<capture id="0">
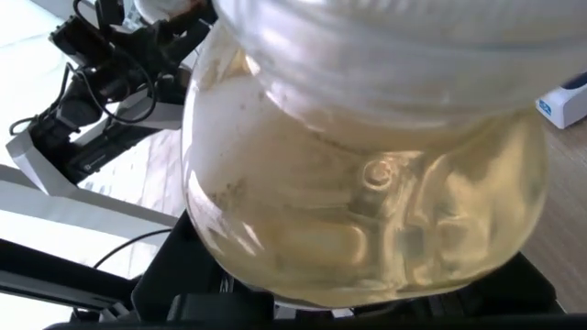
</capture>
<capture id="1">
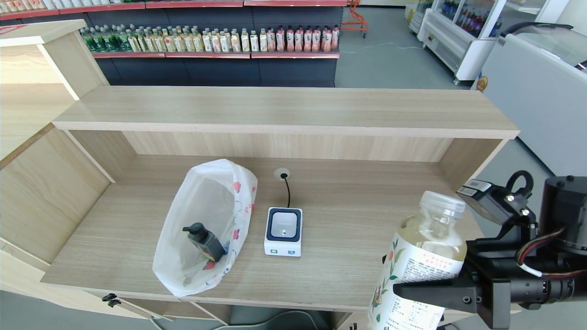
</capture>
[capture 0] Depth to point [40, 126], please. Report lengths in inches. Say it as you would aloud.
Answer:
Nineteen inches
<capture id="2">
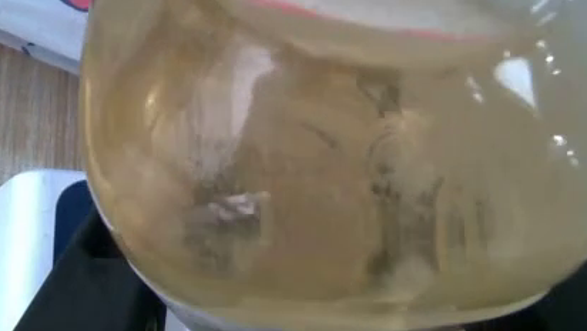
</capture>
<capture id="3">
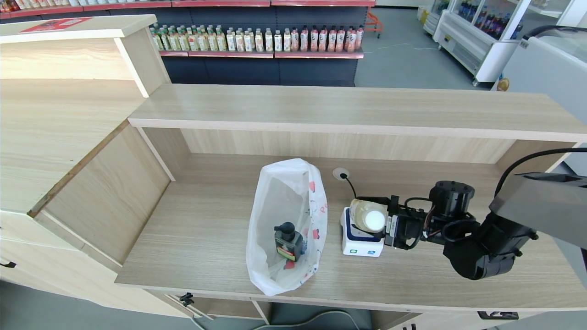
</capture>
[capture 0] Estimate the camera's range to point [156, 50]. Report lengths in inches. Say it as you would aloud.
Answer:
Seventeen inches
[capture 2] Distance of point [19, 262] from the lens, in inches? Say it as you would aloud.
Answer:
Five inches
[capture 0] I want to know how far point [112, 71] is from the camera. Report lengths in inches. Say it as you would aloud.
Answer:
Seventeen inches
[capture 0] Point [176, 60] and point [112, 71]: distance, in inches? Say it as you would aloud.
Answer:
Four inches
